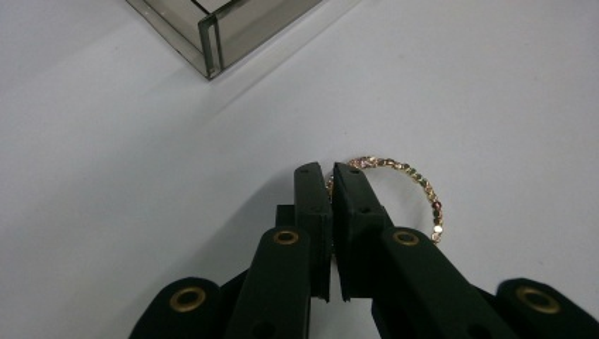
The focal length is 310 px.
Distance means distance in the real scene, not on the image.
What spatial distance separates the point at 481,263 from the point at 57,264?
152mm

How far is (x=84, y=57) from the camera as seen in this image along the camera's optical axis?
0.127 metres

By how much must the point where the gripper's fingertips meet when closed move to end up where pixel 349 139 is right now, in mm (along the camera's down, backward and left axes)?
(-20, -17, -12)

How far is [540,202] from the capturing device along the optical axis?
0.131 m

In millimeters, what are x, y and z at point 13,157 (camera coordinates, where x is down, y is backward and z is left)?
(-4, -110, 103)

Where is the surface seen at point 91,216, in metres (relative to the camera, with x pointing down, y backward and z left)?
(0.017, -0.107, 0.073)

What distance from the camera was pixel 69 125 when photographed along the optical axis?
0.117 m

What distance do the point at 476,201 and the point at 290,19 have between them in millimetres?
116

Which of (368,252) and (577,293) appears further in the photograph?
(577,293)

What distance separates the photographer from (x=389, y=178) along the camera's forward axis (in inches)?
4.89

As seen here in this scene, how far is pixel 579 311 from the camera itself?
5.3cm

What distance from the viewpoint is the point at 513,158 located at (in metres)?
0.137

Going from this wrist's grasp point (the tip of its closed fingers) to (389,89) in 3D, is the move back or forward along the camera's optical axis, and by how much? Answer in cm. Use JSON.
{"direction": "forward", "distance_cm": 2.8}

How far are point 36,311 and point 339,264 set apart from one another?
0.096m

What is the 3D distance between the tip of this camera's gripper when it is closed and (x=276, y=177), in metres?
0.020

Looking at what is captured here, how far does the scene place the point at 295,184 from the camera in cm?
9.0

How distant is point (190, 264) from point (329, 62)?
0.341ft

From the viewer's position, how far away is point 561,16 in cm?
17.3

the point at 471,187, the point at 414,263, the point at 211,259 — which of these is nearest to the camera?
the point at 414,263

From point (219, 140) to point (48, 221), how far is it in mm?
64

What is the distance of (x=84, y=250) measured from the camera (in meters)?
0.103

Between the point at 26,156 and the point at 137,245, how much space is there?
0.054 meters

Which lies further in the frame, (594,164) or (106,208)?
(594,164)

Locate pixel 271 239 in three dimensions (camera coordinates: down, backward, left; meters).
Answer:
(0.016, -0.070, 0.006)

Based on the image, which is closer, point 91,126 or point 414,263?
point 414,263

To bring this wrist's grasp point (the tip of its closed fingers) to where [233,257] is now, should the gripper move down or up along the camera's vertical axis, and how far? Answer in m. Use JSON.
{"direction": "down", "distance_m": 0.024}

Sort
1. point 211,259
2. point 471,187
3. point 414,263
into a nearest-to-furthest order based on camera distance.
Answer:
point 414,263 → point 211,259 → point 471,187
